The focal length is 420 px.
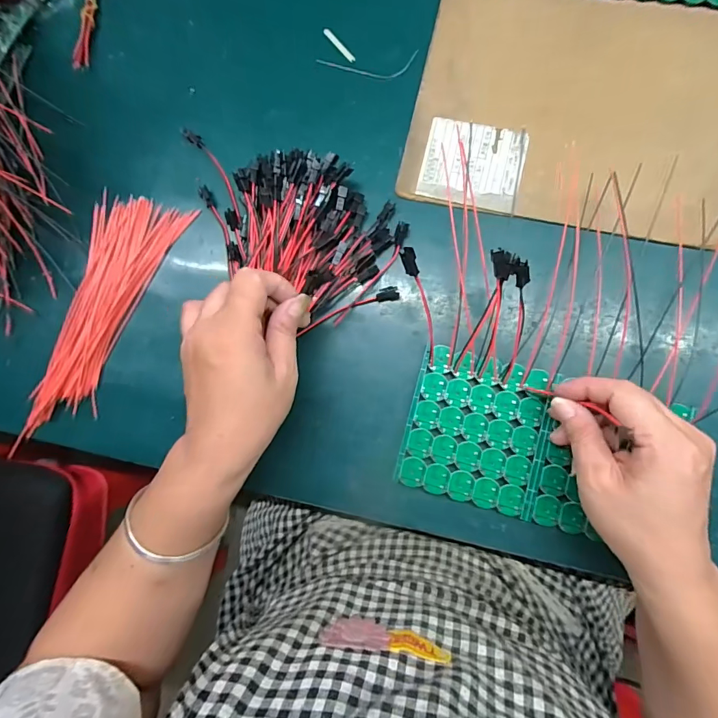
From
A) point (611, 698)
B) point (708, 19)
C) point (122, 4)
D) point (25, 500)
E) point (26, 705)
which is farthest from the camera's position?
point (25, 500)

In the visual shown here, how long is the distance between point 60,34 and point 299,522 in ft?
1.77

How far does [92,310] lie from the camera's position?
361mm

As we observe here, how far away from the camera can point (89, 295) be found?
1.182ft

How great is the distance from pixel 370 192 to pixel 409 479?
9.23 inches

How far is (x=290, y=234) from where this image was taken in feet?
1.07

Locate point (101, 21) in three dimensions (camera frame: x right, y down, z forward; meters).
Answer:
(-0.244, -0.323, 0.398)

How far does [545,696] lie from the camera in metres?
0.22

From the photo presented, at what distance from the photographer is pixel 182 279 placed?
1.180 ft

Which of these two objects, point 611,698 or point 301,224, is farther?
point 611,698

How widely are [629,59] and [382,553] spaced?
1.522 feet

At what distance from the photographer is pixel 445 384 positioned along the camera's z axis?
31.6 cm

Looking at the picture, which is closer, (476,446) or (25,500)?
(476,446)

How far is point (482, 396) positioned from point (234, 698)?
228 millimetres

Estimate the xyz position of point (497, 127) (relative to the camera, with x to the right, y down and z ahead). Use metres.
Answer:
(0.116, -0.193, 0.333)

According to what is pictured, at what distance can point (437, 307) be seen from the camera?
0.33m

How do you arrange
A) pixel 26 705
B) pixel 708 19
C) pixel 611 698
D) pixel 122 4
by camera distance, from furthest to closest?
pixel 122 4
pixel 611 698
pixel 708 19
pixel 26 705

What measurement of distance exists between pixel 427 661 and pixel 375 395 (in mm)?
173

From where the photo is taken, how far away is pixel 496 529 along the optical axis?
313mm

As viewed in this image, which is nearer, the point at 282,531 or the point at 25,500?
the point at 282,531

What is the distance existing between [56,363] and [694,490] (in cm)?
45.8

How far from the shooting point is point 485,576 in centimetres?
35.2

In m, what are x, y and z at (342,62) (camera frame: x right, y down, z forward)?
(-0.014, -0.265, 0.362)
